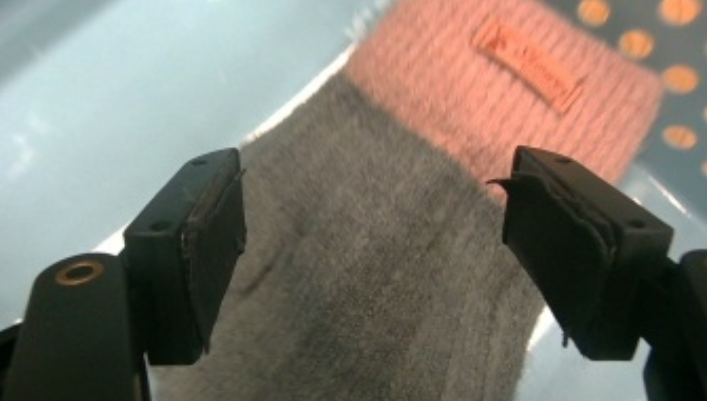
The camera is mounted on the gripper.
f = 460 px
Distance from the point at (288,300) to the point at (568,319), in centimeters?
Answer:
9.1 cm
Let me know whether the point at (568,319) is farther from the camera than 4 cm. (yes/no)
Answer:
Yes
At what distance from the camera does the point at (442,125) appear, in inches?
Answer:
6.5 in
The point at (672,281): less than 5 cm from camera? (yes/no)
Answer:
No
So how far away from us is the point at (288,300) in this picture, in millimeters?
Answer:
150 mm
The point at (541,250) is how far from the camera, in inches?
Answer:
3.7 in
